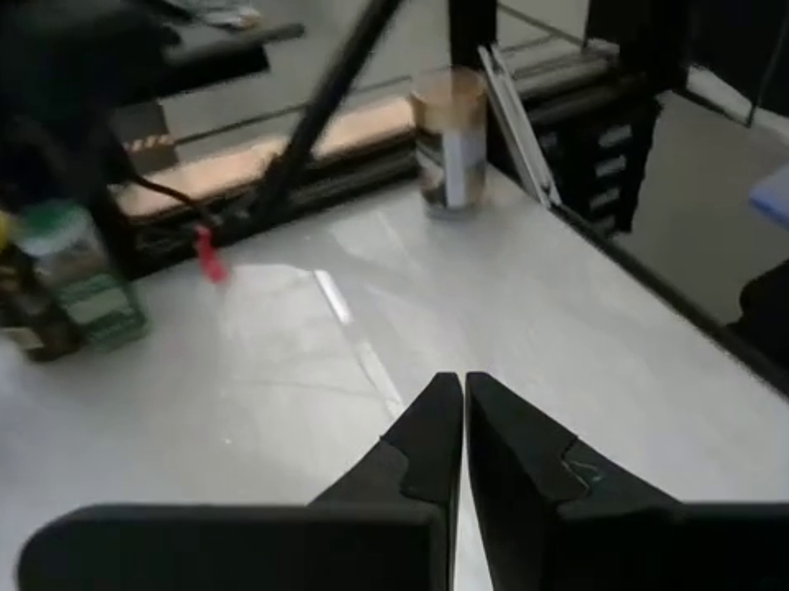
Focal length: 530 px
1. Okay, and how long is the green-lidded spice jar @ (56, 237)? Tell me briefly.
Around 10.9 cm long.
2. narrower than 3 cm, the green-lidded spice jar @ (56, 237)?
no
